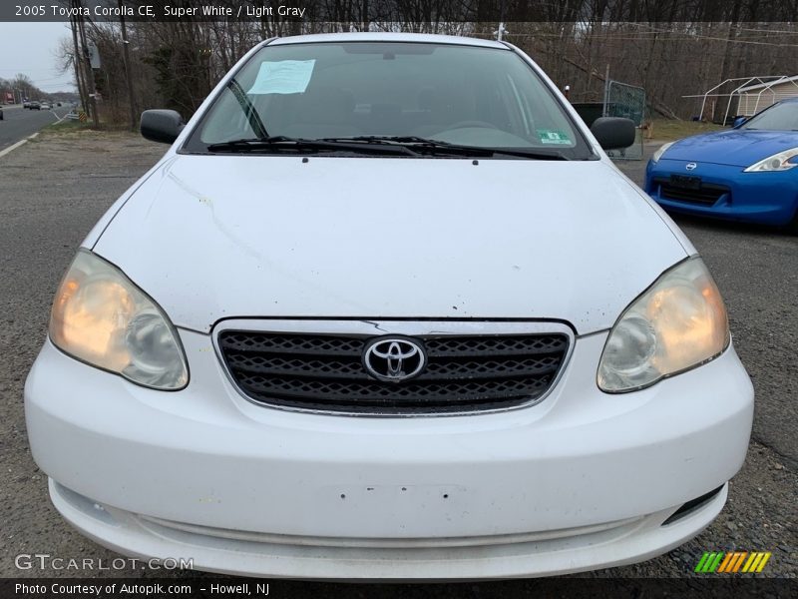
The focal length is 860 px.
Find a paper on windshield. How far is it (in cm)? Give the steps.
Position in the image: (283, 77)
Edge pixels: (247, 92), (312, 70)
Size in the image = √((312 - 247)² + (92 - 70)²) = 69 px
Physical size ≈ 24.9 cm
Distance = focal length · physical size / size in the image = 860 · 24.9 / 69 = 310.3 cm
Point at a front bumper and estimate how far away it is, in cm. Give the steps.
Position in the image: (389, 475)
Edge pixels: (40, 465), (728, 475)
Size in the image = √((728 - 40)² + (475 - 465)²) = 688 px
Physical size ≈ 145.6 cm
Distance = focal length · physical size / size in the image = 860 · 145.6 / 688 = 182.0 cm
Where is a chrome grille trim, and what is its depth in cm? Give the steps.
Position in the image: (400, 330)
Edge pixels: (217, 354), (568, 357)
Size in the image = √((568 - 217)² + (357 - 354)²) = 351 px
Physical size ≈ 75.4 cm
Distance = focal length · physical size / size in the image = 860 · 75.4 / 351 = 184.7 cm
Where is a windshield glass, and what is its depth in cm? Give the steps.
Position in the image: (391, 99)
Edge pixels: (223, 93), (562, 108)
Size in the image = √((562 - 223)² + (108 - 93)²) = 339 px
Physical size ≈ 120.7 cm
Distance = focal length · physical size / size in the image = 860 · 120.7 / 339 = 306.2 cm
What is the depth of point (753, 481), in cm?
264.8
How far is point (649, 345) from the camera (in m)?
1.957
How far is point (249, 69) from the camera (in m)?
3.239
